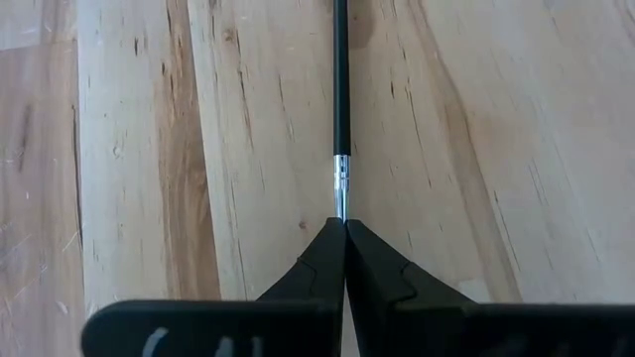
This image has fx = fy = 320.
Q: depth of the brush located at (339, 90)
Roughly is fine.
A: About 0.12m.
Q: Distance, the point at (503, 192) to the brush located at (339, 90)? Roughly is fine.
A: About 0.07m.
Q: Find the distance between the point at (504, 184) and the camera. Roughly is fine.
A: About 0.12m.
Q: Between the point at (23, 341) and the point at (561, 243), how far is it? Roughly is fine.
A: About 0.19m.
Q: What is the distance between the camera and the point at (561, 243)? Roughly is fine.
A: About 0.11m.
